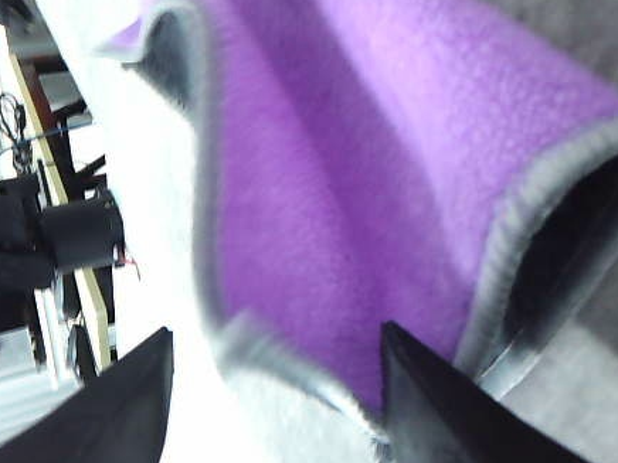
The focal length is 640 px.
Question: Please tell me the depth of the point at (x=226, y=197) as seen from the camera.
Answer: 17.0 cm

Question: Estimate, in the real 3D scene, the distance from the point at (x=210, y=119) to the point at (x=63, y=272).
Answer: 40.6 cm

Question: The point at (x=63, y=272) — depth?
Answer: 53.7 cm

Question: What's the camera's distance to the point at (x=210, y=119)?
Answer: 18.0 cm

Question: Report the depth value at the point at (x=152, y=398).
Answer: 10.5 cm

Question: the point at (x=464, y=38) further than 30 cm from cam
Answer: no

